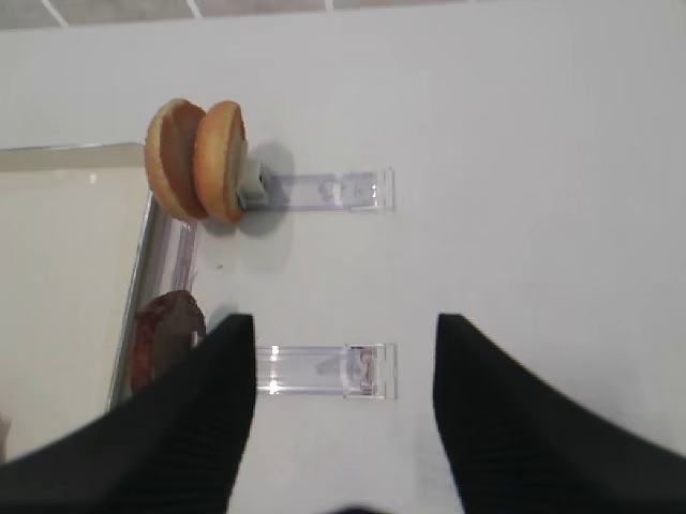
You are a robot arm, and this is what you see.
Find the meat patty. Give the pixel, then the depth in millimetres.
=> (164,337), 321 mm
Let me check the distance from the tray seen at (75,257) to the surface at (1,295). Roughly is fine.
=> Straight line: 65 mm.
So how far away from us is the surface at (420,16) in this picture? Roughly is fine.
=> Maybe 503 mm.
How far is the surface at (403,40) from me, looking through this camera? Roughly is fine.
=> Approximately 494 mm.
